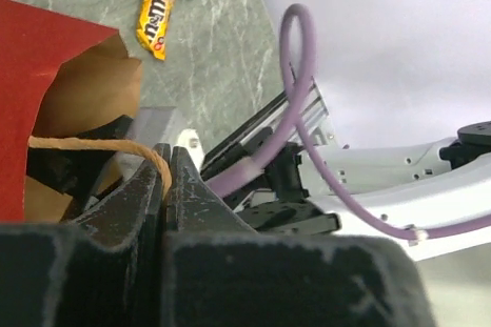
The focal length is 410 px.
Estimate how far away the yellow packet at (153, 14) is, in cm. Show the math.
True size ~ 4.4 cm
Edges: (140, 12), (169, 17)
Apparent size = sqrt((169 - 140)**2 + (17 - 12)**2) = 29 px
Distance = focal length * true size / apparent size = 410 * 4.4 / 29 = 62.2 cm
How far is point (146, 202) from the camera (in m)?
0.092
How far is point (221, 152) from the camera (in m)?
0.679
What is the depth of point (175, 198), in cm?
9.4
